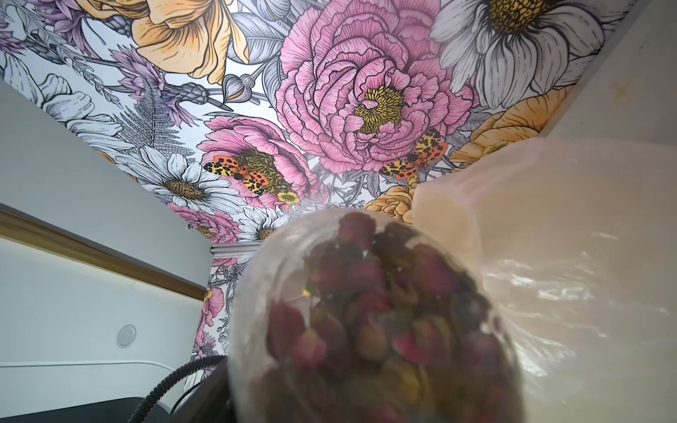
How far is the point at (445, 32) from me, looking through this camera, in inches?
13.2in
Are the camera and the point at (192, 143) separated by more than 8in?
Yes
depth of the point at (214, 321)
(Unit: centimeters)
81.4cm
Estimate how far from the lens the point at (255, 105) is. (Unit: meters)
0.434m
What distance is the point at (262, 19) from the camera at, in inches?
12.9in
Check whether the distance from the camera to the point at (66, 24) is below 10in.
No
